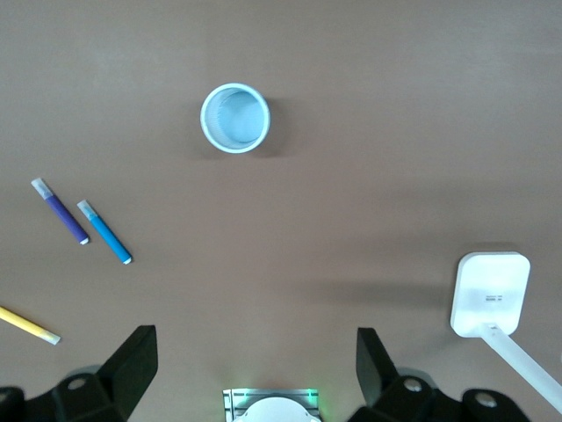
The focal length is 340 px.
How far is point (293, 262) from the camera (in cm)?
61.0
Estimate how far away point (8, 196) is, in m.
0.584
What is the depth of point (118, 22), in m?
0.503
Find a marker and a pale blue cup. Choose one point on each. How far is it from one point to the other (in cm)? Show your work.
Marker: at (47, 195), depth ≈ 57.3 cm
Pale blue cup: at (234, 110), depth ≈ 53.1 cm
Difference in the image plane ≈ 35.0 cm
Depth difference = 57.3 - 53.1 = 4.2 cm
Distance = sqrt(difference in the image plane^2 + depth difference^2) = sqrt(35.0^2 + 4.2^2) = 35.3 cm
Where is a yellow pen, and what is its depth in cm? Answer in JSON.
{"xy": [47, 334], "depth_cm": 65.6}
